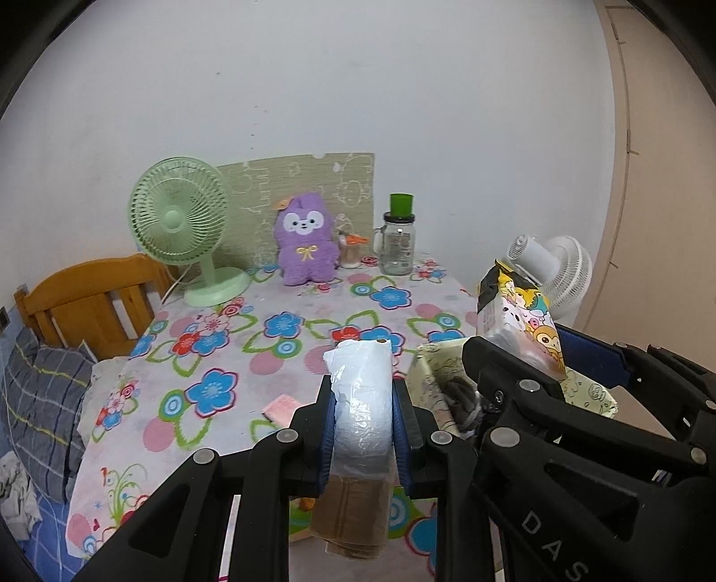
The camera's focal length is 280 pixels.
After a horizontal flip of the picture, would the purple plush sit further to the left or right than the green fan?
left
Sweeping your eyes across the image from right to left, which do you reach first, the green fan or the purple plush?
the purple plush
